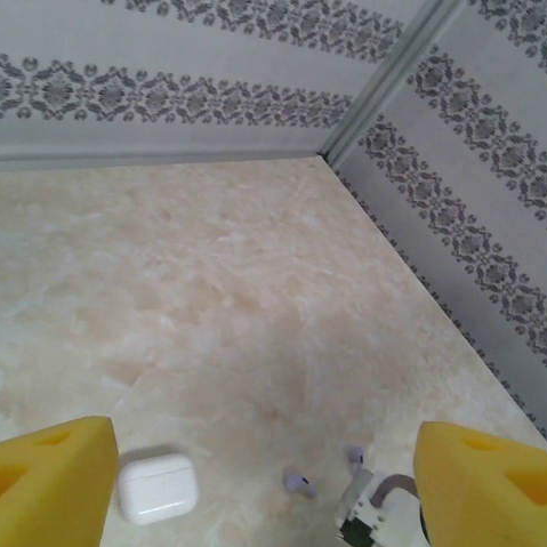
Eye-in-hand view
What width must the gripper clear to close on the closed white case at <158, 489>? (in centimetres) roughly 5.8 centimetres
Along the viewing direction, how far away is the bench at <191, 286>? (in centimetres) It's roughly 48.6 centimetres from the lens.
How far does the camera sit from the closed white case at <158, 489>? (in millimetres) Approximately 332 millimetres.
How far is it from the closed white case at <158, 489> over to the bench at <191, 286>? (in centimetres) Straight line: 21.4 centimetres.
